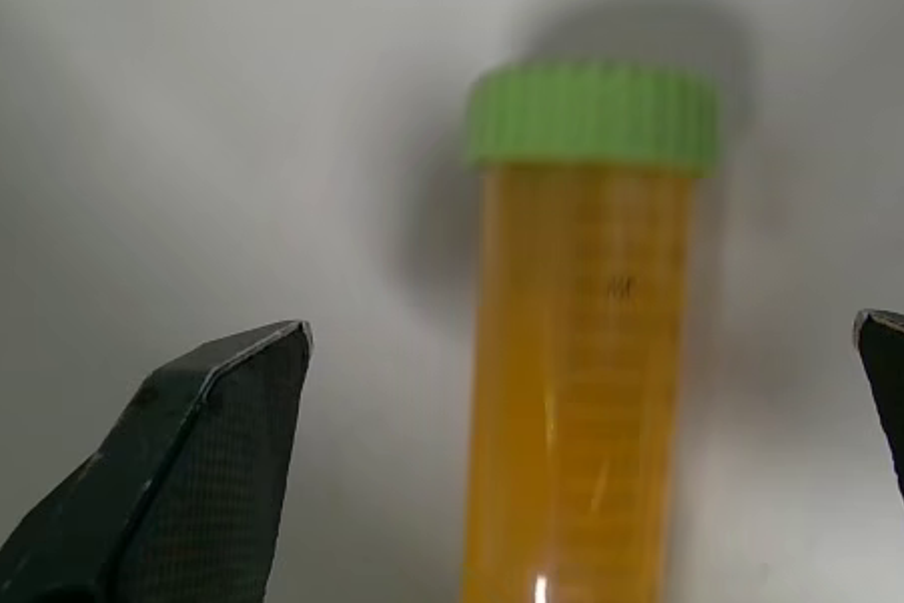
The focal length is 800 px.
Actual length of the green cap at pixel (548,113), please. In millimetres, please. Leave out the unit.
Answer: 33
